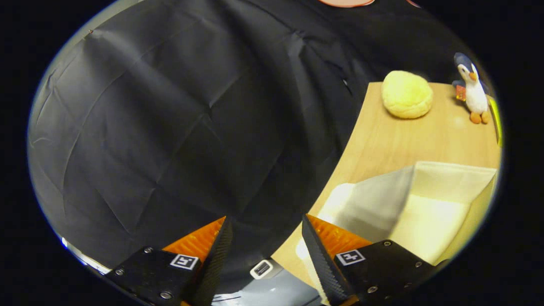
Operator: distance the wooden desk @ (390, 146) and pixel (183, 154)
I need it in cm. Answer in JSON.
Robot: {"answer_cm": 63.6}
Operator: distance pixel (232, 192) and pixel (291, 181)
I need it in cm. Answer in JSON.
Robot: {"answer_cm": 31.8}
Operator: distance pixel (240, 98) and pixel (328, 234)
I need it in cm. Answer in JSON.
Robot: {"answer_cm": 64.6}
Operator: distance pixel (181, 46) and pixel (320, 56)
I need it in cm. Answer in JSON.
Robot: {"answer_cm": 71.9}
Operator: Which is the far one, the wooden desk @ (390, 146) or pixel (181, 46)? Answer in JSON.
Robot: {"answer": "pixel (181, 46)"}
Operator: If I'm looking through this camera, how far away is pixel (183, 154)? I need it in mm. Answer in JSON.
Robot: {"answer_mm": 536}
